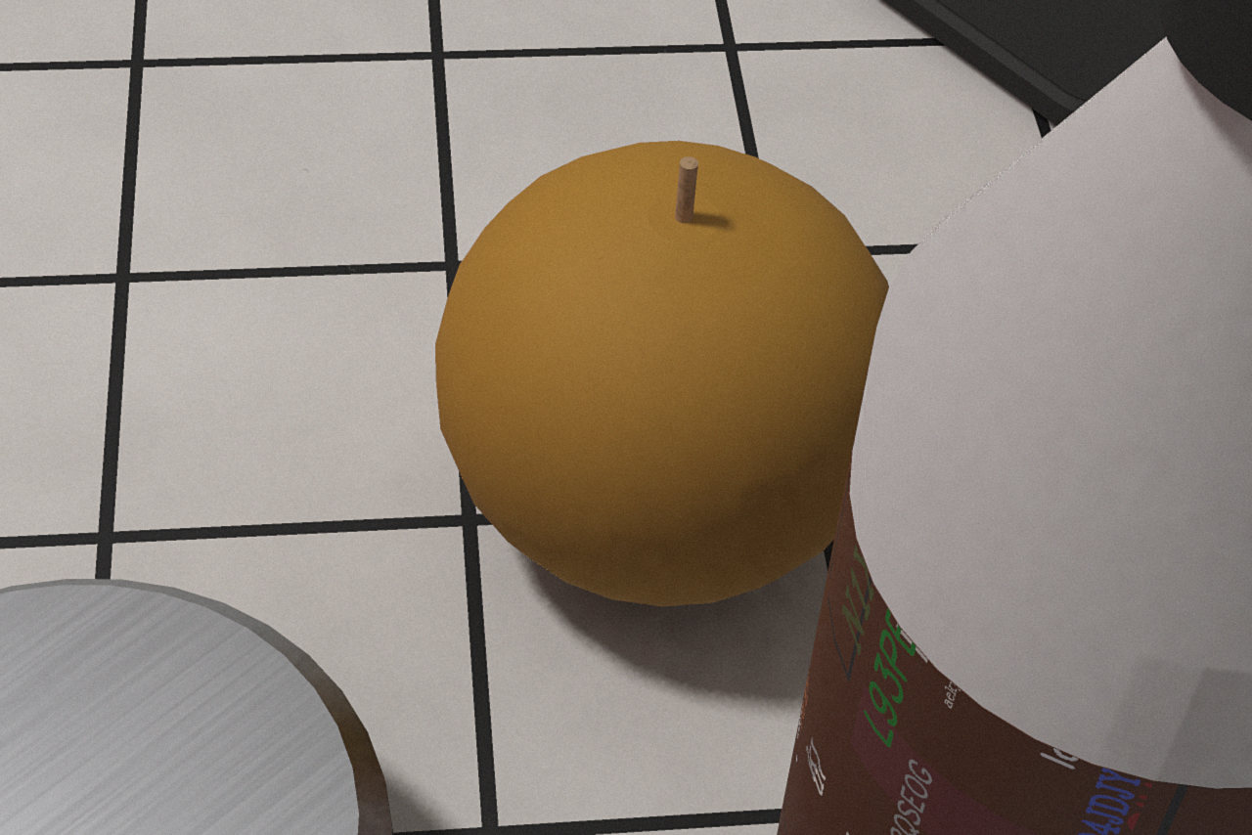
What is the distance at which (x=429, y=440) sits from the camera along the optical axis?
363 mm

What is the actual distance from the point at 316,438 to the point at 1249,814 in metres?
0.20

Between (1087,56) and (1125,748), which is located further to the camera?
(1087,56)

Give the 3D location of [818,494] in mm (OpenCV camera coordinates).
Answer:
(27, 11, 310)

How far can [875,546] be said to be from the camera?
0.687ft

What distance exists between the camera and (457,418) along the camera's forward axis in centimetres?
31.7

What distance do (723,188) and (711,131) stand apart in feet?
0.34

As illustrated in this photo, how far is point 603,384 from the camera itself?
29.9cm

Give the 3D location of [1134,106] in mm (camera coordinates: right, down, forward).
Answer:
(42, -25, 181)

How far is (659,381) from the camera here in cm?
29.8

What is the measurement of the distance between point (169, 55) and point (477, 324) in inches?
5.55

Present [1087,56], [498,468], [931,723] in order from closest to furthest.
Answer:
1. [931,723]
2. [498,468]
3. [1087,56]

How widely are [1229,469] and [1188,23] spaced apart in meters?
0.04

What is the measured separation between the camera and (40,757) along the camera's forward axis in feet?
0.92

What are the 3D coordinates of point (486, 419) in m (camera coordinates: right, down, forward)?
(-0.020, 0.000, 0.310)

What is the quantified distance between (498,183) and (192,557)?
9.8 centimetres

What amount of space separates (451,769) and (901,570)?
134 mm

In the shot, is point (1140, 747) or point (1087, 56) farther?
point (1087, 56)

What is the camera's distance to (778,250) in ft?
1.01

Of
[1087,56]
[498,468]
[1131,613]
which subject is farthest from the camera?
[1087,56]

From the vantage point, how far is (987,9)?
0.43 meters

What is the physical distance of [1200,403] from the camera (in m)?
0.18
